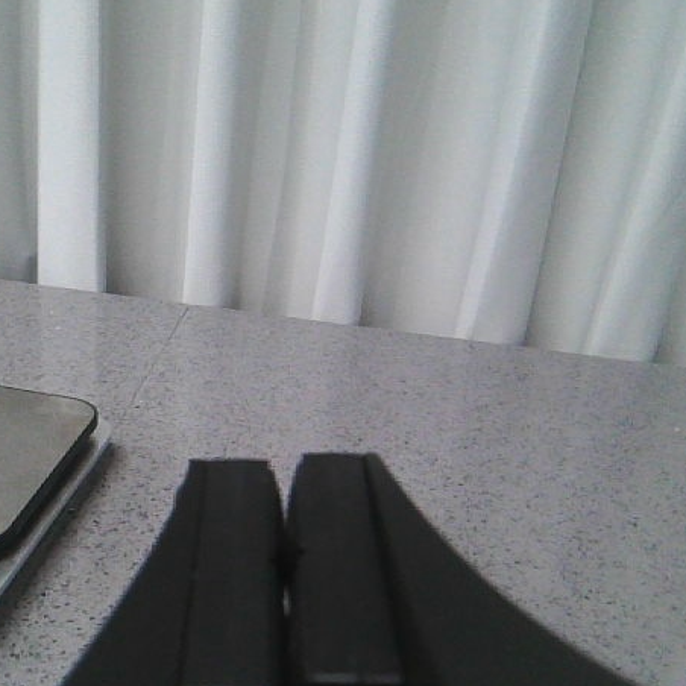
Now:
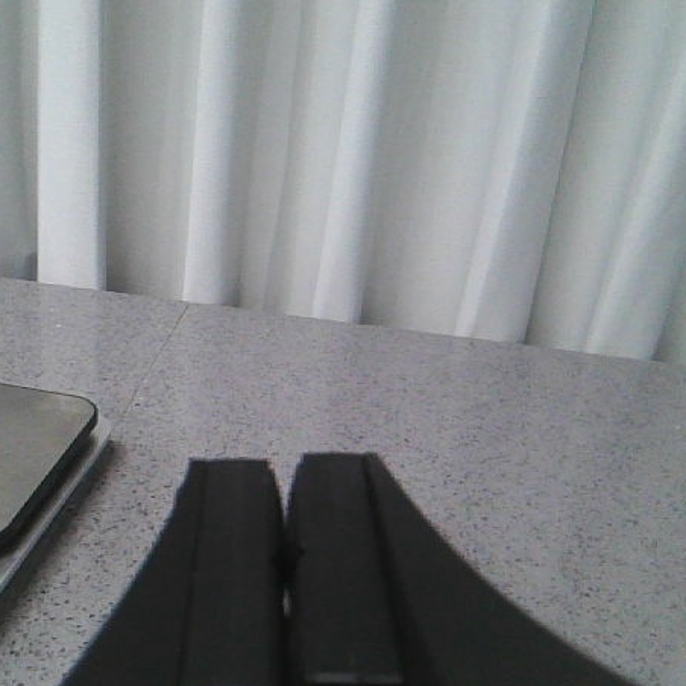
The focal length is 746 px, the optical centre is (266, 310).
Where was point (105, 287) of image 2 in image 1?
[105, 289]
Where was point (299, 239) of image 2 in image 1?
[299, 241]
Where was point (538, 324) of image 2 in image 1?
[537, 326]
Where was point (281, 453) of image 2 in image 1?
[281, 455]
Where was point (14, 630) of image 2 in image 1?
[14, 633]
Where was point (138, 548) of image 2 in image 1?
[138, 550]
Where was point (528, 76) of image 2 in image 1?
[527, 79]
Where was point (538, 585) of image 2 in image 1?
[537, 587]
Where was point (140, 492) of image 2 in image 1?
[140, 494]
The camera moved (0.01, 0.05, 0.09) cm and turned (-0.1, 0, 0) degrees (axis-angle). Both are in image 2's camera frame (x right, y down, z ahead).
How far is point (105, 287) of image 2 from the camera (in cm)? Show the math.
In image 1: (105, 289)
Lens distortion: small
Without the rotation = (105, 289) rotated by (0.1, 0, 0) degrees = (105, 288)
Disparity in y = 288 - 287 = 1 px, too small to triangulate
Estimated depth ~ 74.7 cm
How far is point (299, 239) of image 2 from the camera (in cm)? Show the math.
In image 1: (299, 241)
Lens distortion: small
Without the rotation = (299, 241) rotated by (0.1, 0, 0) degrees = (299, 240)
Disparity in y = 240 - 239 = 1 px, too small to triangulate
Estimated depth ~ 73.6 cm
